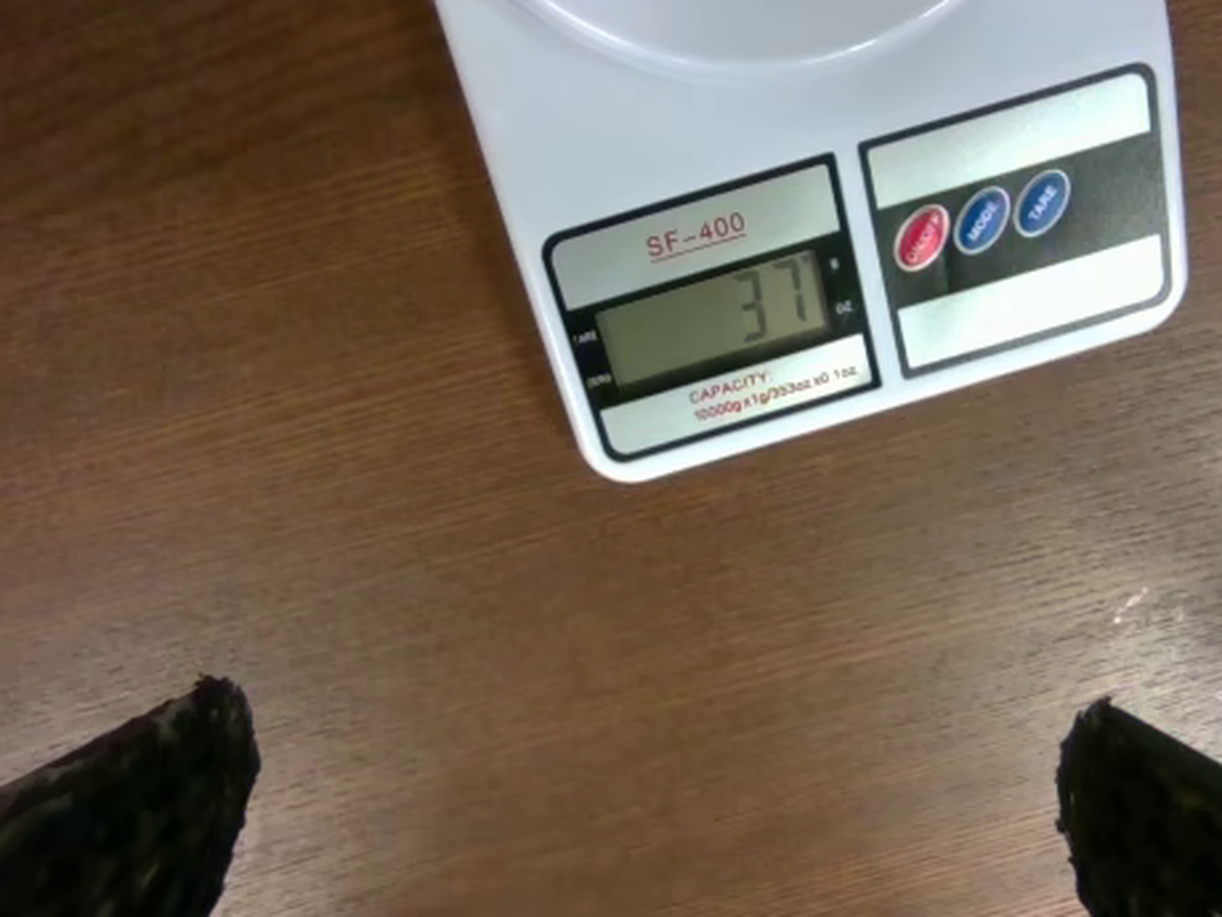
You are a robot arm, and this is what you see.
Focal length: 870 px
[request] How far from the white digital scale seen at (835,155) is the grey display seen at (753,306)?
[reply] 3.8 cm
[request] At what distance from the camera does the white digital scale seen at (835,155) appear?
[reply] 19.0 cm
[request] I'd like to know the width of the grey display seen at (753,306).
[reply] 1.7 cm
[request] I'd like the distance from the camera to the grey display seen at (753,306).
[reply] 19.9 cm
